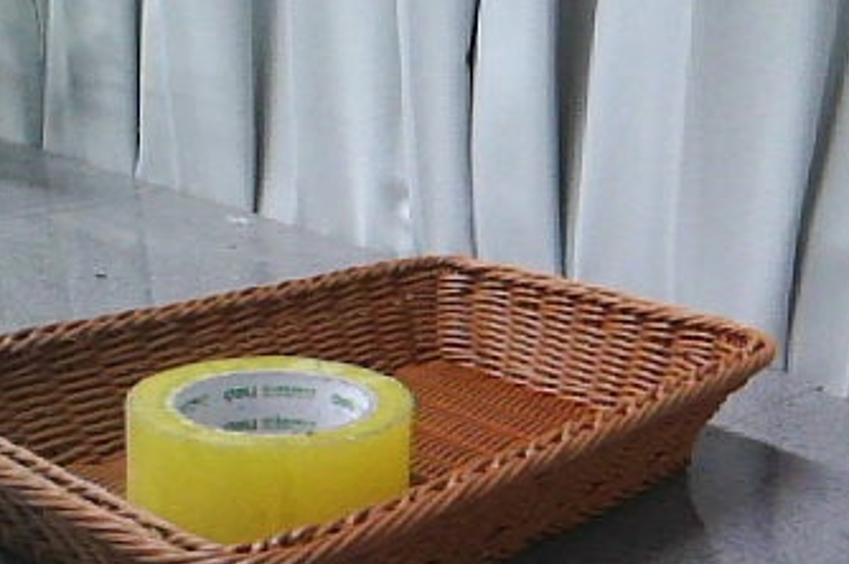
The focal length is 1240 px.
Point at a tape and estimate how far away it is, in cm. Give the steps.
Location: (245, 450)
Edges: (128, 449), (410, 449)
Apparent size = 410 − 128 = 282 px
Physical size ≈ 10.4 cm
Depth = focal length × physical size ÷ apparent size = 1240 × 10.4 ÷ 282 = 45.7 cm
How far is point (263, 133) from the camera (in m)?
1.078
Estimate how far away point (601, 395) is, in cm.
65.5
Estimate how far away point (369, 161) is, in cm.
97.4
